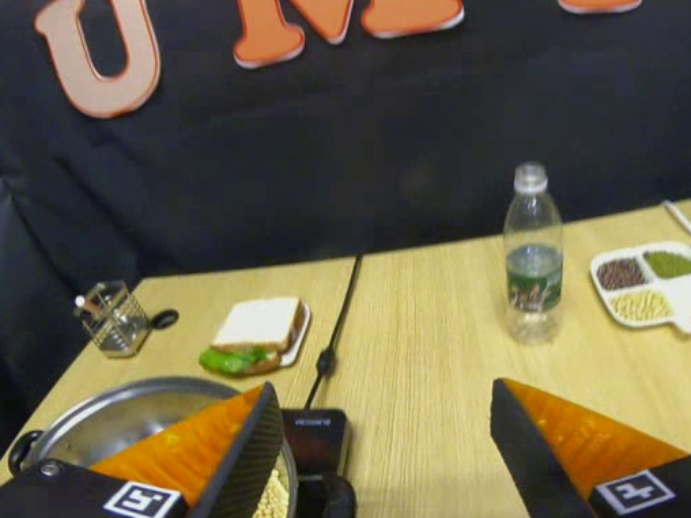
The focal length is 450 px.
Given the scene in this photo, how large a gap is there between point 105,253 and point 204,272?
0.251 meters

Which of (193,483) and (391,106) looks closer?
(193,483)

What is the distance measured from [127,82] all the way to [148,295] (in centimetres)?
41.5

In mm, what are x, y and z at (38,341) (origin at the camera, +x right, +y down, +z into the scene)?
(-677, 233, 775)

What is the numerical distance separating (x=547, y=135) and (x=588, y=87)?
0.368ft

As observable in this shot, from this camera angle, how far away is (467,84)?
57.2cm

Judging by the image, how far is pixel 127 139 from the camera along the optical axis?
0.658 meters

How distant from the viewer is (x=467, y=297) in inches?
21.22

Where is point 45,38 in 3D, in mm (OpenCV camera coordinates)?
(-569, -426, 558)

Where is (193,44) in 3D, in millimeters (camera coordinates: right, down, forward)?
(-238, -358, 556)

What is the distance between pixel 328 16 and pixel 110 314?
0.553 m

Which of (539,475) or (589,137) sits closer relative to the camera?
(539,475)

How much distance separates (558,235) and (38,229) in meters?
0.998

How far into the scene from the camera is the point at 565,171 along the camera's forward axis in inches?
24.78

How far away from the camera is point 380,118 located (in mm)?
612

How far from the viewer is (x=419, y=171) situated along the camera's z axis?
65.7 centimetres

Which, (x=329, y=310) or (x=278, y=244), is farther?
(x=278, y=244)

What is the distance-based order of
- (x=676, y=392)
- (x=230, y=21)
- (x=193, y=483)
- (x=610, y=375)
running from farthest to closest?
(x=230, y=21), (x=610, y=375), (x=676, y=392), (x=193, y=483)

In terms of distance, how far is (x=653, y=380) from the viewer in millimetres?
329

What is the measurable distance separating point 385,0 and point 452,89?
178 millimetres

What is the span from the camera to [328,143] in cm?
63.9

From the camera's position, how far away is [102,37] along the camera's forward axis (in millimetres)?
553

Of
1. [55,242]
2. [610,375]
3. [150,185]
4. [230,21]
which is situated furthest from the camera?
[55,242]
